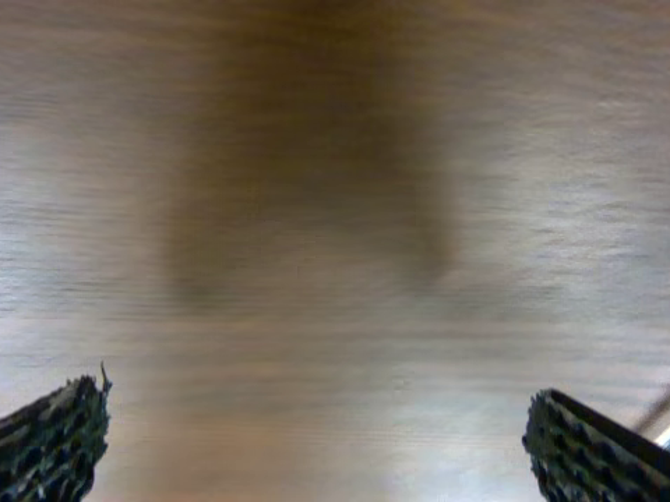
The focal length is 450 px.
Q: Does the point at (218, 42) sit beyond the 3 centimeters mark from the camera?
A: Yes.
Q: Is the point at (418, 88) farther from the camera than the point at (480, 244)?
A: No.
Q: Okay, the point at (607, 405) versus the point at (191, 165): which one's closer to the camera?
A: The point at (607, 405) and the point at (191, 165) differ in depth, and the closer of them is the point at (191, 165).
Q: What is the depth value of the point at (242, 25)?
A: The camera sees the point at (242, 25) at a depth of 7.2 centimeters.
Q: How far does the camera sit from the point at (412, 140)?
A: The distance between the lens and the point at (412, 140) is 8.6 centimeters.
